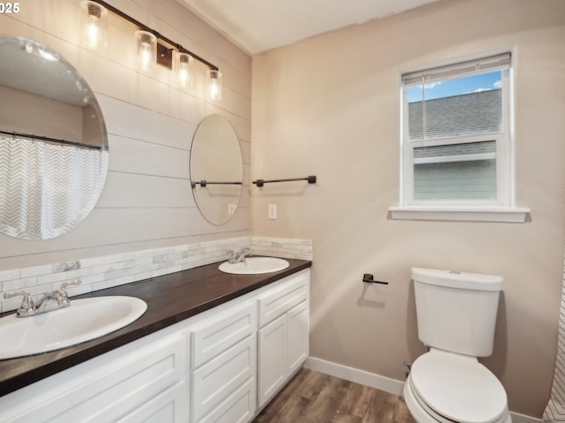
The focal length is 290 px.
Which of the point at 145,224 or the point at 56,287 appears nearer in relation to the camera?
the point at 56,287

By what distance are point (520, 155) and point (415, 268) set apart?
83cm

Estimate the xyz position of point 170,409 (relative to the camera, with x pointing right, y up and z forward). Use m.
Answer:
(-0.41, -0.74, 1.08)

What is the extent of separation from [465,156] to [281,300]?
1436mm

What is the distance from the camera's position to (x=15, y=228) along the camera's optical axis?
1.16 metres

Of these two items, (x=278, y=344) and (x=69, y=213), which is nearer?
(x=69, y=213)

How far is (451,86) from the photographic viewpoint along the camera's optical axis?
1776 millimetres

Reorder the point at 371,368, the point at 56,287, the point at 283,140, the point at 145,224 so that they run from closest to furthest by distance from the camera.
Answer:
the point at 56,287 < the point at 145,224 < the point at 371,368 < the point at 283,140

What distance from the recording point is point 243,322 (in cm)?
144

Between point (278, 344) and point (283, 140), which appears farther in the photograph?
point (283, 140)

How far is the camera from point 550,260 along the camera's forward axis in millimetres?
1450

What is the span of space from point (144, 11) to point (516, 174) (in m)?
2.21

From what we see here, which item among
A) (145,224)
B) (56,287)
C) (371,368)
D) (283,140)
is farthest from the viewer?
(283,140)

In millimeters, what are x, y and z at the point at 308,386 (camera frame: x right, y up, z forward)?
(181, -1187, 1935)

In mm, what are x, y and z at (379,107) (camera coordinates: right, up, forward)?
(646, 690, 1882)

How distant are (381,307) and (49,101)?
2.08m

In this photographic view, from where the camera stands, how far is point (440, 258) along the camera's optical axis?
1.70m

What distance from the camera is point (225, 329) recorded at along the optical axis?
1333mm

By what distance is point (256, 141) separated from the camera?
2398 millimetres

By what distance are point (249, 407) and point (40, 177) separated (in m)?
1.45

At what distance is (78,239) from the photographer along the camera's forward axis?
1329 mm

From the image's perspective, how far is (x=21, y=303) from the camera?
107cm

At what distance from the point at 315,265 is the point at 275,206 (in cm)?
57
